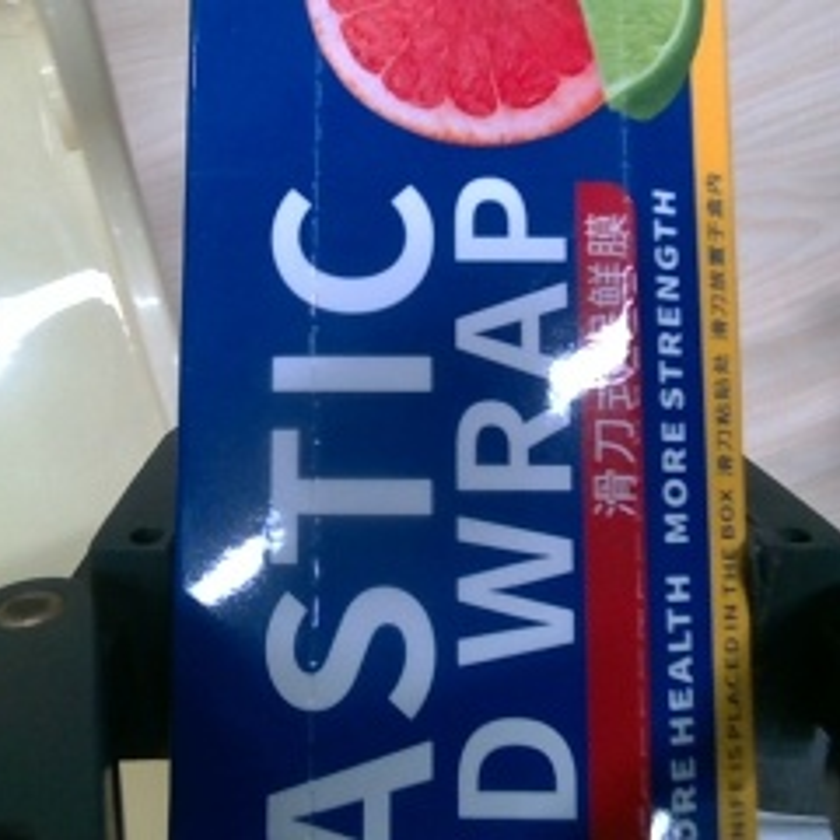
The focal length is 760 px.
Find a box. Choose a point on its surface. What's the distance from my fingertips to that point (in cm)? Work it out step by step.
Where the fingertips would meet: pixel (426, 463), depth ≈ 11.2 cm
Box: pixel (463, 621), depth ≈ 7.0 cm
Ahead = object depth - fingertip depth = 7.0 - 11.2 = -4.2 cm
Right of the fingertips ≈ 0.0 cm
Down from the fingertips ≈ 1.2 cm
Straight-line distance = √(ahead² + right² + down²) = √((-4.2)² + 0.0² + 1.2²) = 4.4 cm
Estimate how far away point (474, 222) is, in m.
0.07
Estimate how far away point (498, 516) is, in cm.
7.1
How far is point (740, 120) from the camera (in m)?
0.40
